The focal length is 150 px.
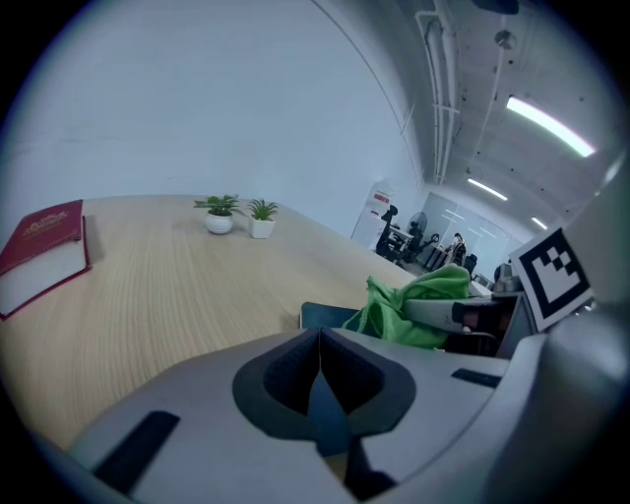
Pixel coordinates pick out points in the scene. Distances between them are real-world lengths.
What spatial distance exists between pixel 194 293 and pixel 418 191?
4840 mm

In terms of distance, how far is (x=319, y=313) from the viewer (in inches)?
6.47

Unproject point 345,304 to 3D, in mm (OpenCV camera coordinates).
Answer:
(44, 82, 226)

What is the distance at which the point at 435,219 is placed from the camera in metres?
3.876

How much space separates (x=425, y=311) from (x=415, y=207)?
195.51 inches

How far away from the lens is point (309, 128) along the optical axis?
786mm

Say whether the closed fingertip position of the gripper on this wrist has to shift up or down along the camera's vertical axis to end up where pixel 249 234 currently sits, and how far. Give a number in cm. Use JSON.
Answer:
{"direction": "up", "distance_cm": 9.7}

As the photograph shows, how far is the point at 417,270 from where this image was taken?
10.880 feet

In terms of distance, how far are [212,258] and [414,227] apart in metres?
4.409

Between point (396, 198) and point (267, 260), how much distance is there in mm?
2917

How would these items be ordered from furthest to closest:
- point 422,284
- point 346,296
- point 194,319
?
1. point 346,296
2. point 422,284
3. point 194,319

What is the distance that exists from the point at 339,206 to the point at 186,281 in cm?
141.3

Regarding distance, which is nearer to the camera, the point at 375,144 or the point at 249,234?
the point at 249,234

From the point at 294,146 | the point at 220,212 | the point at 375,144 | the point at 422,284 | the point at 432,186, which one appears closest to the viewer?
the point at 422,284

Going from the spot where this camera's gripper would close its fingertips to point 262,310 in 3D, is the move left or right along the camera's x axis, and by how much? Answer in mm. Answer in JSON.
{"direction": "left", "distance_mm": 74}

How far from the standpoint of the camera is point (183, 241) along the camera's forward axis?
0.728 ft

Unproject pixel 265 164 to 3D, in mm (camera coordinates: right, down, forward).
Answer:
(-288, -489, 734)

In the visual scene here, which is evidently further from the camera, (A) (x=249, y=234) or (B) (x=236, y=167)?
(B) (x=236, y=167)

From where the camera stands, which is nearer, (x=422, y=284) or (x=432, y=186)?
(x=422, y=284)

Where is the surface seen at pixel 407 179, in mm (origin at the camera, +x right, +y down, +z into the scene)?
(1744, -1423, 2471)

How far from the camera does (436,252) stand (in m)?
3.689

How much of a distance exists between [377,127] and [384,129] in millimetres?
175

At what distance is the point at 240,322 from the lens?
0.141 meters

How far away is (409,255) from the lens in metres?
2.565

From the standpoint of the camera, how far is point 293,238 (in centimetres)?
41.2

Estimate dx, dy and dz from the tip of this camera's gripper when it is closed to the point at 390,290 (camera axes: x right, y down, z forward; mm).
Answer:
(82, -6, 59)

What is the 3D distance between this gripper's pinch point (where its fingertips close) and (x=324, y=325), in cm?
4.8
